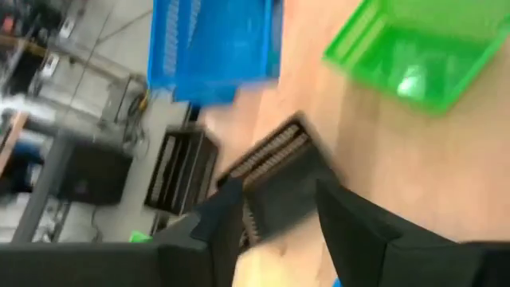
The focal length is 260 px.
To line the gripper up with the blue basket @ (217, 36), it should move 5cm left and 7cm up.
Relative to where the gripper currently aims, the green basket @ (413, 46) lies 18cm right and 6cm up.
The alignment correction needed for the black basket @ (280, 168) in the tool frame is 2cm right and 10cm down.
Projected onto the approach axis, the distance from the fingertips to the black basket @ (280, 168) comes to 24cm.
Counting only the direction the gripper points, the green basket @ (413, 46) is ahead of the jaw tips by 24cm.
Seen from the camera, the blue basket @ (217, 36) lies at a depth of 27cm.
